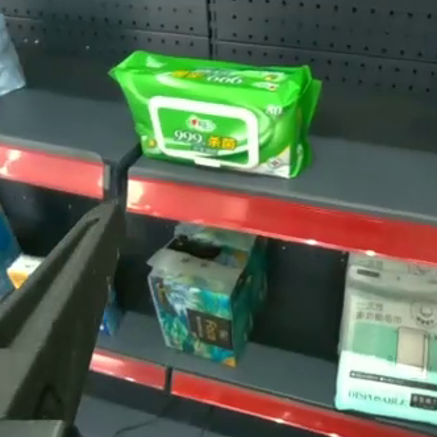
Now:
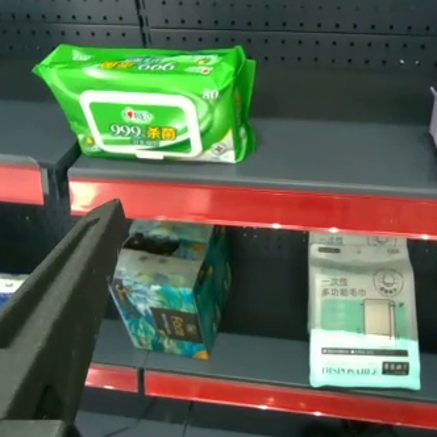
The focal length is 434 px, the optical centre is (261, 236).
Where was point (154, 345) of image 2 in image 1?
[185, 346]
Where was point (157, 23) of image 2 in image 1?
[225, 35]
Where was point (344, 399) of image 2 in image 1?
[364, 425]
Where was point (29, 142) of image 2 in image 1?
[96, 139]
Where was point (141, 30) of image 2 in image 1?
[209, 42]
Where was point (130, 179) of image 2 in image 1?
[185, 183]
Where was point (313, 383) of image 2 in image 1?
[338, 405]
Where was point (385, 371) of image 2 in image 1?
[413, 404]
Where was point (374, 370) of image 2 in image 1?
[402, 401]
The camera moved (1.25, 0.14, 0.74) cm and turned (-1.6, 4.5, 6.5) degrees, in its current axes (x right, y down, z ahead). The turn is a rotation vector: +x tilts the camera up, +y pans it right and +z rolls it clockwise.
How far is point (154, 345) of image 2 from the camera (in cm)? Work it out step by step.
In image 1: (185, 346)
Lens distortion: small
Corrected for the turn = (185, 346) rotated by (1.6, -4.5, -6.5) degrees = (163, 345)
Parallax in x = 163 - 154 = 9 px, too small to triangulate
Estimated depth ≈ 70.8 cm
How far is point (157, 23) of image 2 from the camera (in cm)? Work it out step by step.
In image 1: (225, 35)
Lens distortion: small
Corrected for the turn = (225, 35) rotated by (1.6, -4.5, -6.5) degrees = (166, 25)
Parallax in x = 166 - 157 = 9 px, too small to triangulate
Estimated depth ≈ 61.8 cm
